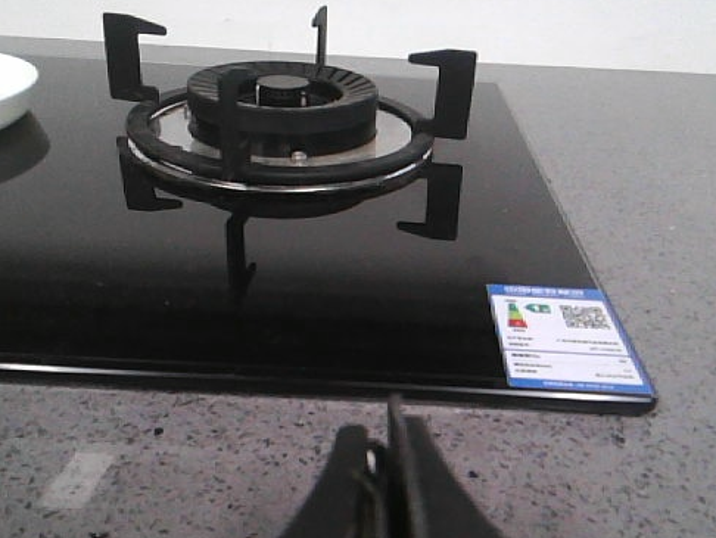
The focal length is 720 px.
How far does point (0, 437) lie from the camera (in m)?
0.209

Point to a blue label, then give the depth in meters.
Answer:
[566,338], 0.254 meters

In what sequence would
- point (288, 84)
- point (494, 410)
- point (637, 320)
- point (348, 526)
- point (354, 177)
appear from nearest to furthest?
1. point (348, 526)
2. point (494, 410)
3. point (637, 320)
4. point (354, 177)
5. point (288, 84)

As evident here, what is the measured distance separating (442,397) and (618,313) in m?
0.098

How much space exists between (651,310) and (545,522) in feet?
0.429

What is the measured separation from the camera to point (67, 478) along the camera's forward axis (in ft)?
0.642

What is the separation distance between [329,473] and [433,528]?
0.019 metres

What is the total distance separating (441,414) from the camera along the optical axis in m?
0.225

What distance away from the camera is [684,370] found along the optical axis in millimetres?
254

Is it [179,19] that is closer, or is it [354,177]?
[354,177]

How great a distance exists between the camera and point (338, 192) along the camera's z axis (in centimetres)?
36.3

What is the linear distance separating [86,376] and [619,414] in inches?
6.65

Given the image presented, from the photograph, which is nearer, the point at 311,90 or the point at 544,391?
the point at 544,391

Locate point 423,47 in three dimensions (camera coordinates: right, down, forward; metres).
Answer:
(0.061, -0.205, 0.676)

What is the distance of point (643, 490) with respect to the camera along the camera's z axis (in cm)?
20.1

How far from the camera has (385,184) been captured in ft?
1.235

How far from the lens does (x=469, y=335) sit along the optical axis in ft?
0.835

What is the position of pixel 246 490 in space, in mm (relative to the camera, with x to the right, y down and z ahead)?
(-30, 59, 194)
